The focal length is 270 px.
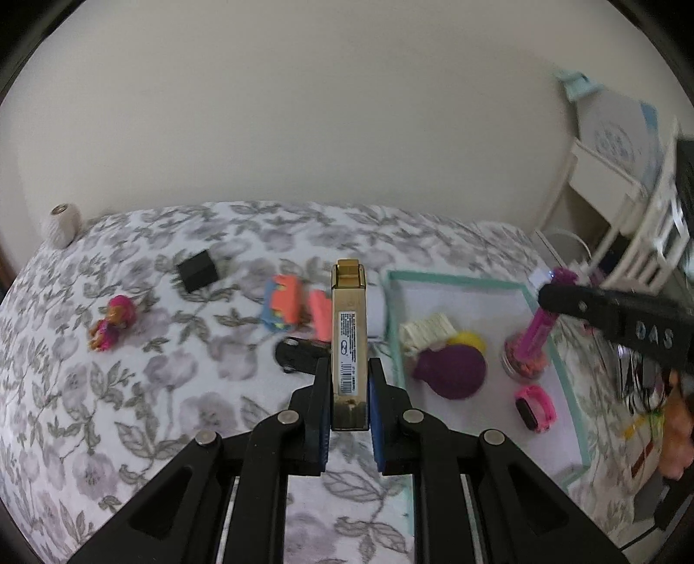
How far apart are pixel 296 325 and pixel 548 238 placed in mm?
713

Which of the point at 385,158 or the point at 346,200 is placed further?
the point at 346,200

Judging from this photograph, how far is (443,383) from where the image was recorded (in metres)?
0.225

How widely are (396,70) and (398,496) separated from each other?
0.577 m

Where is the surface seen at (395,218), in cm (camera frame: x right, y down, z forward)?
(9.1, -14.6, 46.8)

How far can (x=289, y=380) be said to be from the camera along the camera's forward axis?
0.250 metres

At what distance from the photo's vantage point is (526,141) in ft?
1.316

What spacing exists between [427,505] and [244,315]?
0.936 ft

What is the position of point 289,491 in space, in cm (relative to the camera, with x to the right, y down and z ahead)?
(-4.8, 16.4, 17.9)

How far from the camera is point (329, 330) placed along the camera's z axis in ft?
0.896

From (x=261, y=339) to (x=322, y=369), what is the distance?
0.188 meters

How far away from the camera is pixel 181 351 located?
251mm

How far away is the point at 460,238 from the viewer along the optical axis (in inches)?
17.92

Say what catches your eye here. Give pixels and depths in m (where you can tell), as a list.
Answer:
- upright pink dispenser (531, 343)
- yellow ball (469, 341): 0.246 m
- orange-and-blue toys (284, 308): 0.284 m
- tall gold box (349, 330): 0.116 m
- purple bulb-shaped toy (451, 375): 0.220 m
- teal-rimmed tray (456, 284): 0.345 m

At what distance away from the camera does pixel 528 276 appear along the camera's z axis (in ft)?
1.355

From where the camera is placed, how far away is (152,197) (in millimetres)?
441

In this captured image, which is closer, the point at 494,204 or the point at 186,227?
the point at 186,227

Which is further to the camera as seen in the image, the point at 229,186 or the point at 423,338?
the point at 229,186
